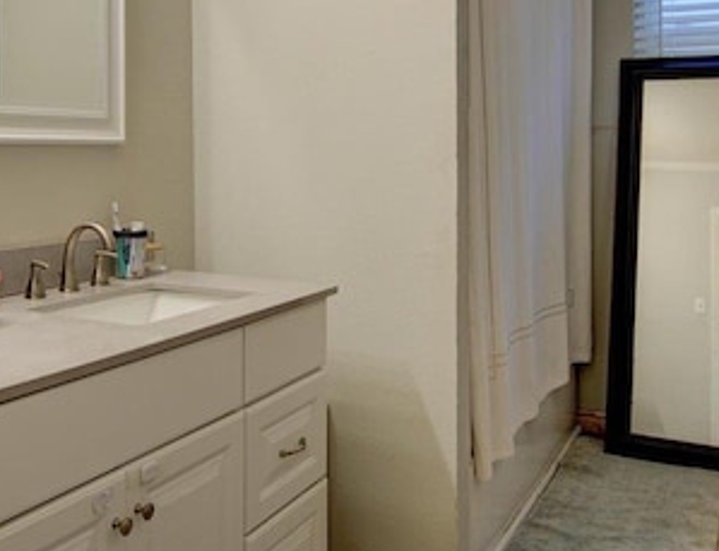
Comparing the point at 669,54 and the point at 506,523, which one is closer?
the point at 506,523

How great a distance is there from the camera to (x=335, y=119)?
244cm

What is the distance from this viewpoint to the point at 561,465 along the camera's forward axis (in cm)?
359

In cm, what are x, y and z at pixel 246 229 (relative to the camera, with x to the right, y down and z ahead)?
(-33, -14, 259)

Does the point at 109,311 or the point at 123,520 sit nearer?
the point at 123,520

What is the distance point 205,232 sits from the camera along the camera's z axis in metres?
2.65

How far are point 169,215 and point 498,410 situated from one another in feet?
3.58

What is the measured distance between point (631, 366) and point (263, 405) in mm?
2194

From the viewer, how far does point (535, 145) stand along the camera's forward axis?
293 cm

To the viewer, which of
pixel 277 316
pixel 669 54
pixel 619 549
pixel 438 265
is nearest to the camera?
pixel 277 316

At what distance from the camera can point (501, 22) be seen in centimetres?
255

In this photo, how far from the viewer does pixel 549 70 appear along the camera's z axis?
3102mm

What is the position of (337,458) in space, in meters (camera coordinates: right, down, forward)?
(-0.07, 0.50, 2.57)

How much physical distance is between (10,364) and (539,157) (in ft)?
6.74

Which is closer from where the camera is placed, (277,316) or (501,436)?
(277,316)

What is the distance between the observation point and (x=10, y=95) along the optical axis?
1947 mm

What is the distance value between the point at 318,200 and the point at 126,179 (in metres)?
0.54

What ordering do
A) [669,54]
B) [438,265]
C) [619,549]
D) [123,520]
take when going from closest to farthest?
[123,520], [438,265], [619,549], [669,54]

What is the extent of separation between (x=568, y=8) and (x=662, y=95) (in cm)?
57

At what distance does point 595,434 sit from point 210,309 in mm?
2504

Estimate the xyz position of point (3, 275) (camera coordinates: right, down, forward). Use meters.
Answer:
(-0.81, 0.00, 1.97)

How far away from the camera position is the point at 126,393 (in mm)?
1522

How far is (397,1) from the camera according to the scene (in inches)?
90.9
